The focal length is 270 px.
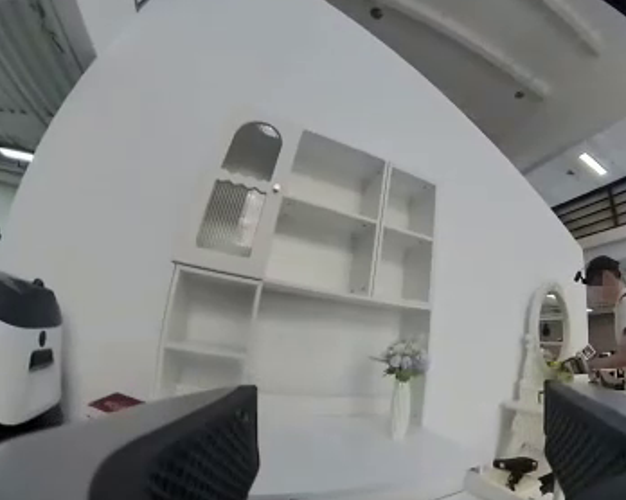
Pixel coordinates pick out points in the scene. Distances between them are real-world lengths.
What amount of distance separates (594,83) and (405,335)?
5789 mm

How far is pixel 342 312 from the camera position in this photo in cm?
124.5

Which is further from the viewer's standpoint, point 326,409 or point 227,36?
point 227,36

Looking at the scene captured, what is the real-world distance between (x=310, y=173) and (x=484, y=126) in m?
5.645

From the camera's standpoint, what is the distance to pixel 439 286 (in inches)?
52.35

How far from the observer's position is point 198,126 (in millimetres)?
1326

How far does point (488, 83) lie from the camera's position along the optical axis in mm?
4018

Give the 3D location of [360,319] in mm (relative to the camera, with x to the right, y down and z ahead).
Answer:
(214, 329, 1252)

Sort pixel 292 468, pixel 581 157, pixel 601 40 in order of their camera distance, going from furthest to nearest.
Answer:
1. pixel 581 157
2. pixel 601 40
3. pixel 292 468

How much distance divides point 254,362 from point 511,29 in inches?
228.06

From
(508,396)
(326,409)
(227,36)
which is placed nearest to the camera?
(326,409)

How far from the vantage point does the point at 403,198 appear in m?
1.415

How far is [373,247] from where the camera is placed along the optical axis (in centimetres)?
108.2

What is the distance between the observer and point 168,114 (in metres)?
1.317

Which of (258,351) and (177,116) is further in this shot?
(177,116)

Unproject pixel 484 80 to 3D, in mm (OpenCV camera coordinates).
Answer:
(3031, -3381, 3991)

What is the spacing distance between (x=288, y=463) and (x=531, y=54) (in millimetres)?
6226

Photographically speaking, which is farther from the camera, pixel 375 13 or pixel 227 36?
pixel 375 13

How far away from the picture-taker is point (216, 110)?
1.364 m

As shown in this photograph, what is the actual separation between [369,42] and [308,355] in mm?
2130

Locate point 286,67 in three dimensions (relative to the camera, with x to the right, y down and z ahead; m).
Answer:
(-0.213, -1.080, 1.514)

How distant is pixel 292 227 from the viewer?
125.7cm

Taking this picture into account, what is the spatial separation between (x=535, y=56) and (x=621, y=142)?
2.443m
